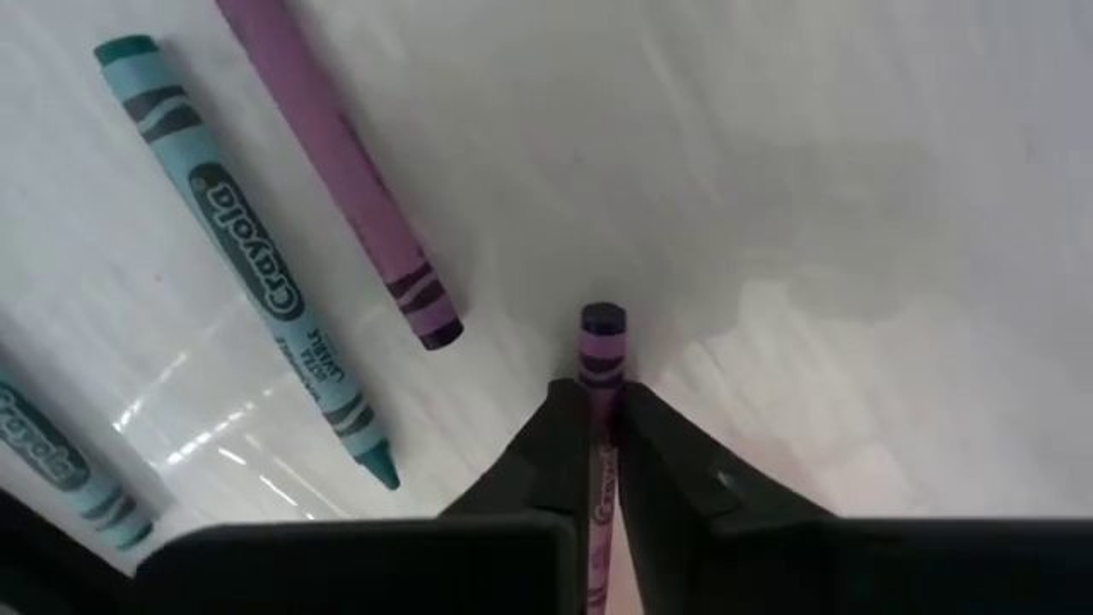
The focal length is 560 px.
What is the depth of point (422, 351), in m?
0.11
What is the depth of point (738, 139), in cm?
8.6
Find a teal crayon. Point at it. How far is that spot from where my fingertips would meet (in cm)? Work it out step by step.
Where the fingertips would meet: pixel (602, 409), depth ≈ 11.0 cm
Teal crayon: pixel (257, 257), depth ≈ 9.5 cm
Forward = object depth - fingertip depth = 9.5 - 11.0 = -1.5 cm
Right of the fingertips ≈ -6.1 cm
Down from the fingertips ≈ -2.9 cm
Total distance = sqrt(forward^2 + right^2 + down^2) = sqrt((-1.5)^2 + (-6.1)^2 + (-2.9)^2) = 6.9 cm
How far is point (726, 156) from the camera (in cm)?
8.7
